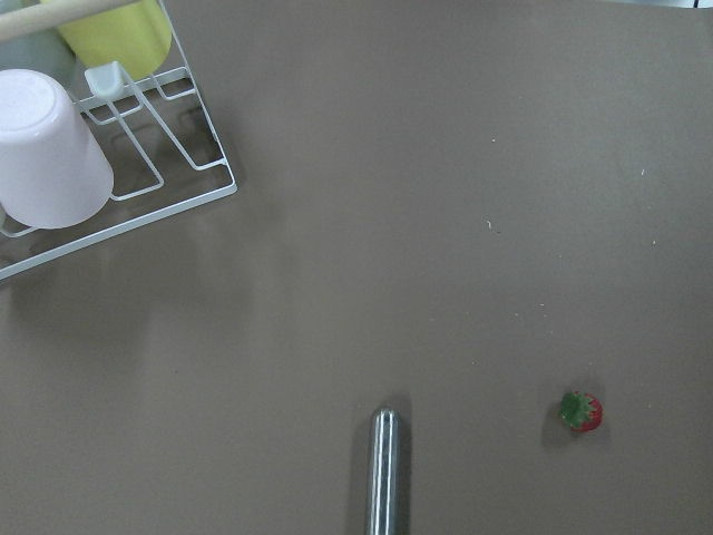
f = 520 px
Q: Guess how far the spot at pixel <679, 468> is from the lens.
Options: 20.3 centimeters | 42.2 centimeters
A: 42.2 centimeters
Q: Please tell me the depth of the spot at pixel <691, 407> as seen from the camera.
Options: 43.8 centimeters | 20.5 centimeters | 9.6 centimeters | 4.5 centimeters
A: 43.8 centimeters
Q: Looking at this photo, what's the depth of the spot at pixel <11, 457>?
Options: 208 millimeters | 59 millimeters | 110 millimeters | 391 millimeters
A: 391 millimeters
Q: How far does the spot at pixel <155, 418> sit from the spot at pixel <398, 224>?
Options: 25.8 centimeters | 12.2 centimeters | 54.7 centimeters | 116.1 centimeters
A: 25.8 centimeters
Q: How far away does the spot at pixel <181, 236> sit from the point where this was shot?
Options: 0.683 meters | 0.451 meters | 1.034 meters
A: 0.451 meters
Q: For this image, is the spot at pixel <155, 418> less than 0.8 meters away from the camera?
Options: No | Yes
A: Yes
